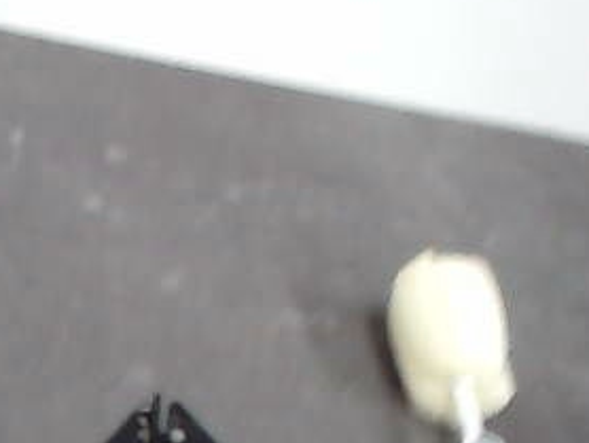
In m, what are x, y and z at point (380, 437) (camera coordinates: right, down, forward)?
(0.038, 0.098, 0.445)

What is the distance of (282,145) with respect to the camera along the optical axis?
0.71 meters

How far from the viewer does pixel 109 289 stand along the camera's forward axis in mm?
480

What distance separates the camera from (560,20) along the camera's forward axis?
0.85 metres

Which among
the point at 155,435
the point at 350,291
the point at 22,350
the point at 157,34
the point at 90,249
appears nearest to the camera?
the point at 155,435

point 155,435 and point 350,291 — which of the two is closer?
point 155,435

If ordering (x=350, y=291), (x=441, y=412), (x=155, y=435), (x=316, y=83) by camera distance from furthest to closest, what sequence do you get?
(x=316, y=83) → (x=350, y=291) → (x=441, y=412) → (x=155, y=435)

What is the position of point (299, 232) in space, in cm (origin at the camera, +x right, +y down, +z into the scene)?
(0.3, 0.7, 59.9)

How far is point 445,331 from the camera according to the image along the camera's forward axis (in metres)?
0.46

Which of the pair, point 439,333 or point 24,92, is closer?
point 439,333

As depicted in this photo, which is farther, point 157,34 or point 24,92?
point 157,34

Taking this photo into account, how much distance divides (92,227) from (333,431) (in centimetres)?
18.3

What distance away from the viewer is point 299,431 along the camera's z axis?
42.9 cm

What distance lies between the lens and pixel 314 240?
596 mm

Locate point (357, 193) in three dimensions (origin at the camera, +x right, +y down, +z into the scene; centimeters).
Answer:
(4.2, -1.9, 67.6)

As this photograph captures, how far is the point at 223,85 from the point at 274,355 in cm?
36.0

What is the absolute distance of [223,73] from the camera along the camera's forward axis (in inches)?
31.87

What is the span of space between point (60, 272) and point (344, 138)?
0.33 meters

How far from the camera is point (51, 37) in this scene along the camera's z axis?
76.4 centimetres

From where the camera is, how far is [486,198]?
2.413 ft

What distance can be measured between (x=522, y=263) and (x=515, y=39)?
0.27 m

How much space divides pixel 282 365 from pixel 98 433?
11.4 centimetres

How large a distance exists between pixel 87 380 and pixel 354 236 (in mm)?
247
